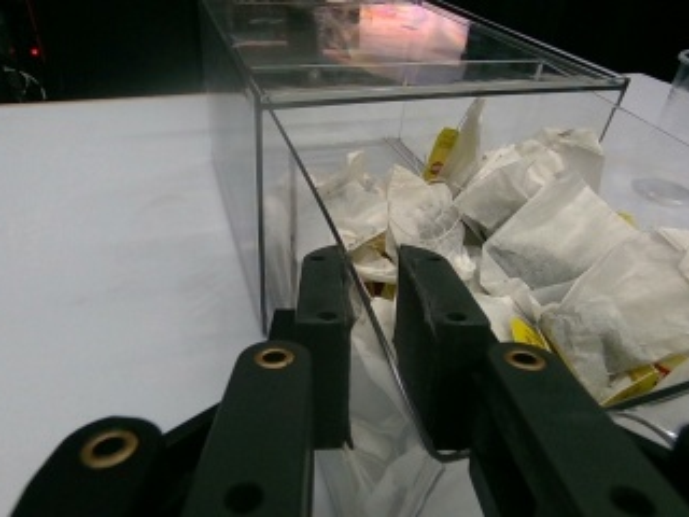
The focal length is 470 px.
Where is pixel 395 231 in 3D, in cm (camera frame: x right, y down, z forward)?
(1.9, -1.0, 18.3)

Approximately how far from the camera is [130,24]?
149.5cm

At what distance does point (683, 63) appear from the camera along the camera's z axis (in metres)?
0.317

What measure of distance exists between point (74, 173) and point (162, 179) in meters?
0.062

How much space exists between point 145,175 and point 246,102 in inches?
7.12

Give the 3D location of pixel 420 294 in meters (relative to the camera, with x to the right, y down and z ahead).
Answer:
(0.014, 0.007, 0.087)

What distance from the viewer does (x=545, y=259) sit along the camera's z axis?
173 millimetres

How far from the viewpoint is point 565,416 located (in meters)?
0.060

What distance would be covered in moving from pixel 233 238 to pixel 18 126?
237 millimetres

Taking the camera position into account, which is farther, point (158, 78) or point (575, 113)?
point (158, 78)

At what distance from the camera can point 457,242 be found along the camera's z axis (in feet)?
0.602

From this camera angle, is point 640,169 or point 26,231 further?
point 26,231

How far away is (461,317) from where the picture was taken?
8.0cm

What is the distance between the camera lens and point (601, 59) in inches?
53.04

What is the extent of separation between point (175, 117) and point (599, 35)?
1367 mm

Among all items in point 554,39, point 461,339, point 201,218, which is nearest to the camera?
point 461,339

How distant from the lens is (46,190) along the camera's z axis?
0.973 ft

